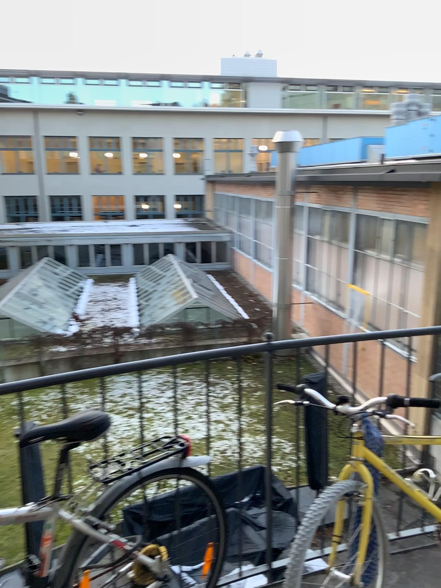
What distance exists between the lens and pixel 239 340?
5.98 feet

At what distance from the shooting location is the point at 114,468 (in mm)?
1606

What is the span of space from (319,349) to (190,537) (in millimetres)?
846

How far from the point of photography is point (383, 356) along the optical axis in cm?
201

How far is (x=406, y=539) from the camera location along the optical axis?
85.4 inches

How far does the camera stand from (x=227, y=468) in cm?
188

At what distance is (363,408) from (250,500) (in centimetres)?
63

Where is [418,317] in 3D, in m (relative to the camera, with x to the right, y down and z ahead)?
(0.82, 0.12, 2.02)

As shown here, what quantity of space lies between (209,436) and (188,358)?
1.06 feet

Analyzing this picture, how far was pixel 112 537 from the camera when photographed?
1539 millimetres

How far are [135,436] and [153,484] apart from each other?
179 mm

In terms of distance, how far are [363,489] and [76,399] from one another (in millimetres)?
1085

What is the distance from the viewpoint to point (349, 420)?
5.88 ft

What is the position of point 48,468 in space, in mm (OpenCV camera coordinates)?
(-504, 533, 1433)

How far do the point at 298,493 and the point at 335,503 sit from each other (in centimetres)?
27

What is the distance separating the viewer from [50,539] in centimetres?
143

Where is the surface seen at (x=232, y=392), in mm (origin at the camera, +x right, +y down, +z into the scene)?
(47, 398, 1839)

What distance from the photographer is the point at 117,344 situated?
1673 millimetres
